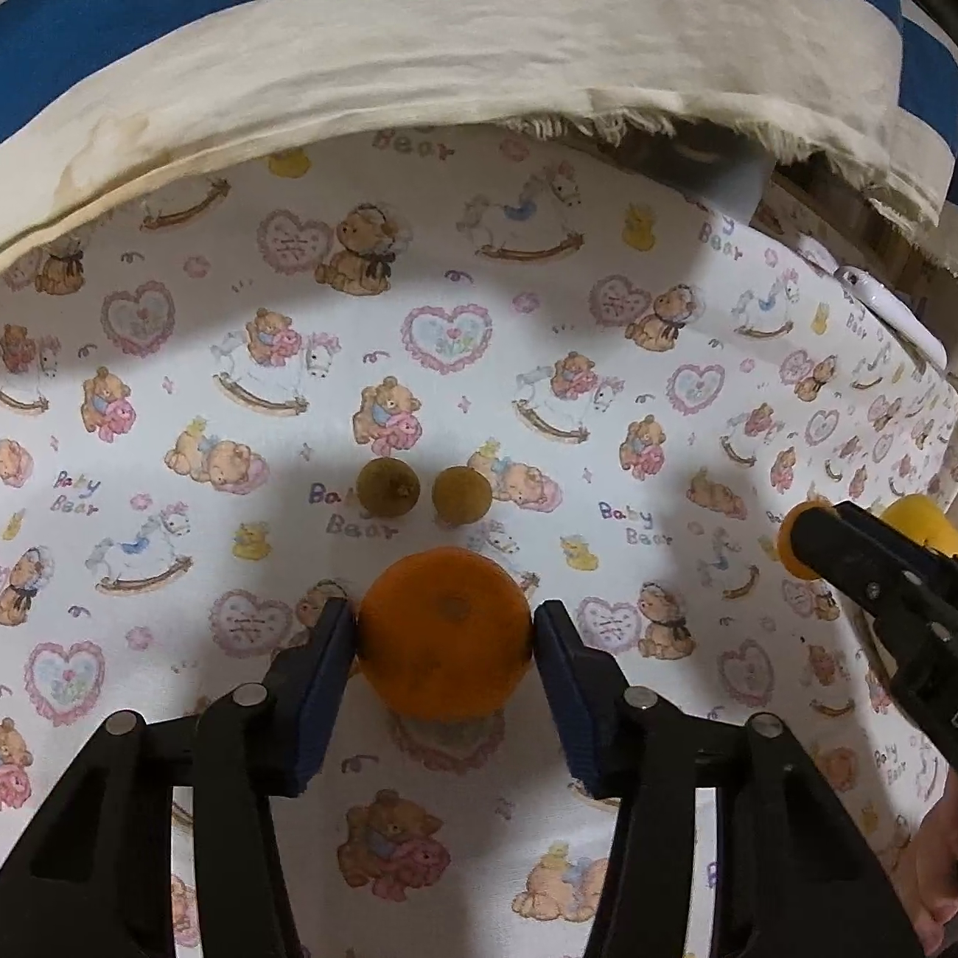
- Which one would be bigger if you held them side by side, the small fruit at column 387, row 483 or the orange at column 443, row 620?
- the orange
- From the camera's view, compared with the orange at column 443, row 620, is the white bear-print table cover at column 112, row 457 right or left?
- left
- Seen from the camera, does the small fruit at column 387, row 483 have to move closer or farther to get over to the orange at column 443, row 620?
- closer
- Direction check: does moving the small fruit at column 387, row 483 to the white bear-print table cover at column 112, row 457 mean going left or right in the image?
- left
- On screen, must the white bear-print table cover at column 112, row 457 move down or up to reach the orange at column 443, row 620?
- down
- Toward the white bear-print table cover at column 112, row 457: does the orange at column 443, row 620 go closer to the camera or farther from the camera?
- farther
